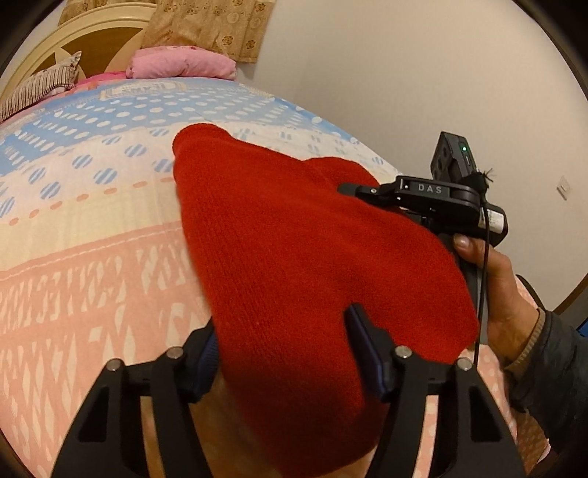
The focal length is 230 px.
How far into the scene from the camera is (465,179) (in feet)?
0.571

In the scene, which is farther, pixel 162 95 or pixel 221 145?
pixel 162 95

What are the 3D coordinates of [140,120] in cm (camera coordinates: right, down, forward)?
(-26.6, -24.0, 29.7)

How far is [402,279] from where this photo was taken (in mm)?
148

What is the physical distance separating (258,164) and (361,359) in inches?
7.13

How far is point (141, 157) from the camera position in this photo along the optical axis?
0.218m

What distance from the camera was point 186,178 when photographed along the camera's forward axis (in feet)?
0.559

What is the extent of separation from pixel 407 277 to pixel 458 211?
93 mm

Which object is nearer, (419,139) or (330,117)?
(419,139)

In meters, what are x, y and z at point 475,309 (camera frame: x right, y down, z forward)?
(0.195, 0.059, 0.168)

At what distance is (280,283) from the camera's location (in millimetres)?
121

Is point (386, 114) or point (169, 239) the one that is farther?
point (386, 114)

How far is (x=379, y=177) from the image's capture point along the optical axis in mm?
417

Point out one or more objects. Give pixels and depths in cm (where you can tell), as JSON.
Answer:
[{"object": "patterned bedspread", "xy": [92, 228], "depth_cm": 13.5}, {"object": "red knit garment", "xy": [294, 257], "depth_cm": 13.5}, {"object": "pink pillow", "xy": [183, 66]}, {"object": "striped pillow", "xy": [40, 88]}]

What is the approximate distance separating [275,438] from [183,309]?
3.58 inches

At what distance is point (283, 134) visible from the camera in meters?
0.408

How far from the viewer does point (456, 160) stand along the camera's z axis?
0.182 m

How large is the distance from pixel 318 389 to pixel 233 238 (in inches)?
3.78
